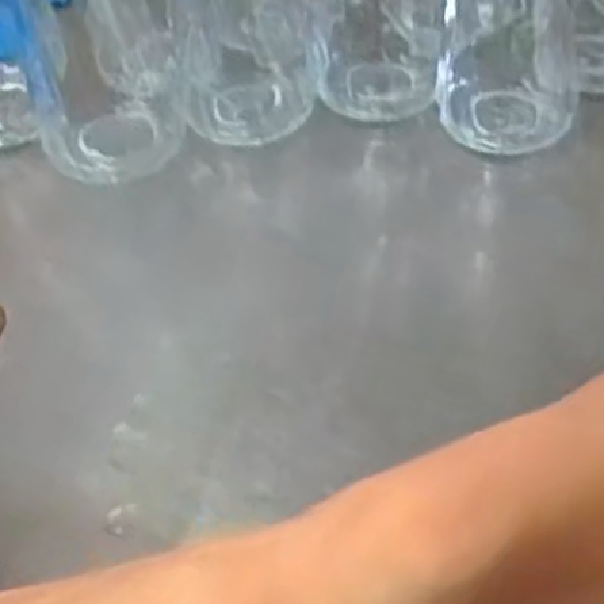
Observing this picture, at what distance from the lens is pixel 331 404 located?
0.434m

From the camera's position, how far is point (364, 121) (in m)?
0.550

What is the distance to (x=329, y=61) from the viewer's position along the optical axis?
21.79 inches

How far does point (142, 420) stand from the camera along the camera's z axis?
0.443m

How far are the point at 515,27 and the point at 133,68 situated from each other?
193mm

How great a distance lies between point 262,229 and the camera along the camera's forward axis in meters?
0.506

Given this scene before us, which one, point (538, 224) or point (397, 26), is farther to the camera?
point (397, 26)

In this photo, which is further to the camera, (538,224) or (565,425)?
(538,224)

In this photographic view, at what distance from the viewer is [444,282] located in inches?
18.66

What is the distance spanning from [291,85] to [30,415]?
0.216m

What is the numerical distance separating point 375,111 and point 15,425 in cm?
23.4

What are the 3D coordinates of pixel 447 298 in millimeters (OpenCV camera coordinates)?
(63, -1, 469)

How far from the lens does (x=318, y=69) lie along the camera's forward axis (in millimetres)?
556

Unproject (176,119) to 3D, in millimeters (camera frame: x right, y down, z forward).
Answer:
(-62, -91, 547)

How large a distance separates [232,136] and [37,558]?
234 millimetres

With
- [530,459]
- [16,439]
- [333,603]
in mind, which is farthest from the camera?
[16,439]

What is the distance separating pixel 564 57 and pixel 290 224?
171 mm

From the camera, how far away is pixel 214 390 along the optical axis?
0.451 meters

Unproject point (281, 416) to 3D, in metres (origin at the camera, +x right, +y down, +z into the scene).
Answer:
(-0.008, 0.045, 0.435)

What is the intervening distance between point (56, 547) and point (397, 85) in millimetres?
285

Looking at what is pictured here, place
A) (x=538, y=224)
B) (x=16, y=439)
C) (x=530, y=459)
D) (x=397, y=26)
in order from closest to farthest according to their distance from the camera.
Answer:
(x=530, y=459)
(x=16, y=439)
(x=538, y=224)
(x=397, y=26)

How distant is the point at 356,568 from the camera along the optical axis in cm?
20.9

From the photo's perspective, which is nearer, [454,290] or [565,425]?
[565,425]
